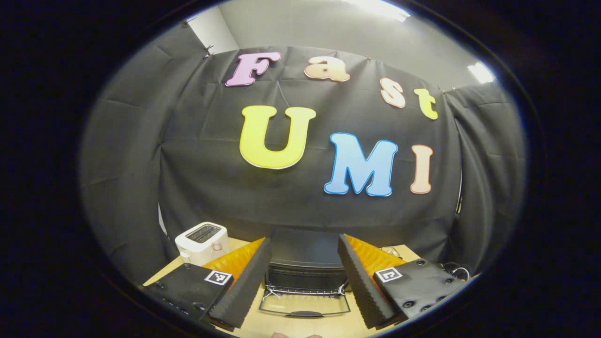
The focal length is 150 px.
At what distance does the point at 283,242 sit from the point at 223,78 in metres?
1.02

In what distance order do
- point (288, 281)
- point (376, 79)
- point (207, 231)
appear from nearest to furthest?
1. point (288, 281)
2. point (207, 231)
3. point (376, 79)

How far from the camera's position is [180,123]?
0.63 metres

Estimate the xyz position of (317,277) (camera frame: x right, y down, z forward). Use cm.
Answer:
(6.5, 44.7, 43.1)

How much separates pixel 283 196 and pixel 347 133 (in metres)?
0.45

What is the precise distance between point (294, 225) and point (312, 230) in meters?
0.10

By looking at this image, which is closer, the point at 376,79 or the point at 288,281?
the point at 288,281

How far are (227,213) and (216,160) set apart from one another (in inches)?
11.93

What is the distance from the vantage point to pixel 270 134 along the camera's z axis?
673 mm

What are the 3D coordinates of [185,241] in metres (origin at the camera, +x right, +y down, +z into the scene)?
(-0.397, 0.272, 0.355)

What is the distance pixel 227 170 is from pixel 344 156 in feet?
1.81

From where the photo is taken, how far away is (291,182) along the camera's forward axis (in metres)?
0.67

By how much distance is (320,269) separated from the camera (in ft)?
1.08

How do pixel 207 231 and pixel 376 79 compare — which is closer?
pixel 207 231

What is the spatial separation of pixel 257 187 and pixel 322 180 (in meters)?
0.30

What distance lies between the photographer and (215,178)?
0.65 meters

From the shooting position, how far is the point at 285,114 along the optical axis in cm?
66.3

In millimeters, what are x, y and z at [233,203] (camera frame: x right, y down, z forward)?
(-323, 170, 668)

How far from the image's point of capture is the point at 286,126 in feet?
2.20

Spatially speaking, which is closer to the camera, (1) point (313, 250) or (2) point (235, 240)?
(1) point (313, 250)

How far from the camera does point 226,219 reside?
67.9 centimetres

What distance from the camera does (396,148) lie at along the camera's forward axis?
2.133 feet

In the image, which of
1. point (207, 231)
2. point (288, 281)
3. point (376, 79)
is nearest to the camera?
point (288, 281)
